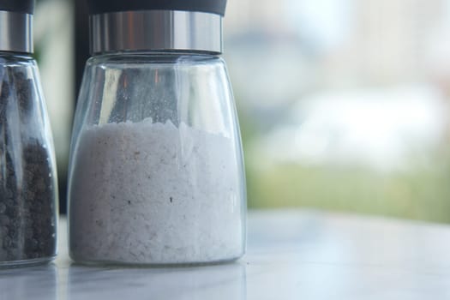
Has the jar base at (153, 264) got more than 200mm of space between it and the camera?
yes
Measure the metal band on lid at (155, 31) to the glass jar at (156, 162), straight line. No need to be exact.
50mm
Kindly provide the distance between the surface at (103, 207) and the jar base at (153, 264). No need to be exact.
29mm
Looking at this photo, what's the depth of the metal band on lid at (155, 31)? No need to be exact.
471mm
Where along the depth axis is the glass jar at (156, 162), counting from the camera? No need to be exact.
468mm
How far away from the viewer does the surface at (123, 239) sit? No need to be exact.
469mm
